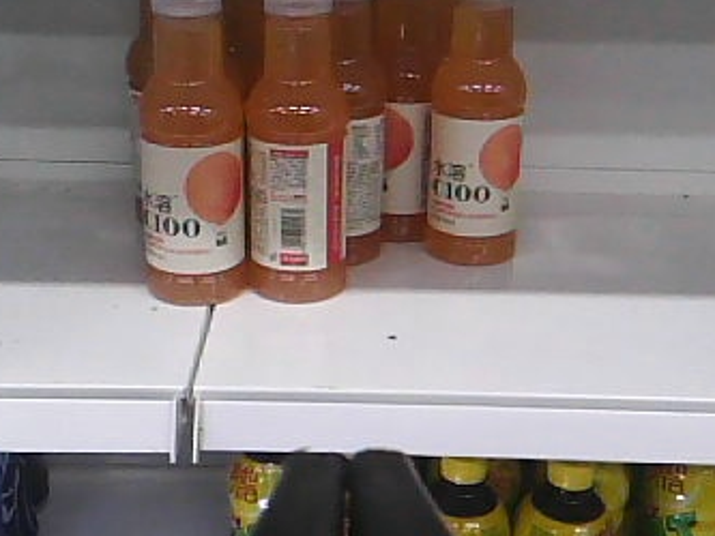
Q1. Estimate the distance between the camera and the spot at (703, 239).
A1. About 31.4 inches.

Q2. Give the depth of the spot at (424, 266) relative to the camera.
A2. About 28.9 inches.

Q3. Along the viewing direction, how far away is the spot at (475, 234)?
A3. About 28.8 inches.

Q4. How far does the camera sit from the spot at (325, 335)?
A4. About 25.2 inches.

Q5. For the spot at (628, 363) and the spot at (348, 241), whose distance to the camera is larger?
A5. The spot at (348, 241).

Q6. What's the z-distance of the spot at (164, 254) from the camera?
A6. About 26.1 inches.

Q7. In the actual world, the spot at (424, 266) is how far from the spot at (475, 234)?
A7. About 1.6 inches.

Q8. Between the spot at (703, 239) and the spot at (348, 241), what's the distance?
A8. About 10.8 inches.

